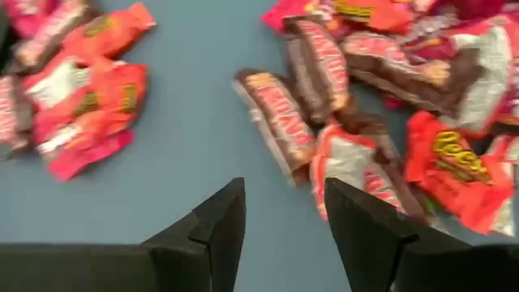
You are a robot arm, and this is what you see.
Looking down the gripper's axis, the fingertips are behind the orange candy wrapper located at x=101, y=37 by 15 cm.
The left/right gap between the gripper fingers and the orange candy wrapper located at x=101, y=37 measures 15 cm to the left.
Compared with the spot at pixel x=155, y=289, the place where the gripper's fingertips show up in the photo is higher.
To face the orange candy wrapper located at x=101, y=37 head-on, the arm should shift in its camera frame up.
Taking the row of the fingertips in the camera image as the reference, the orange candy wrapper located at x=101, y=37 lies above it.
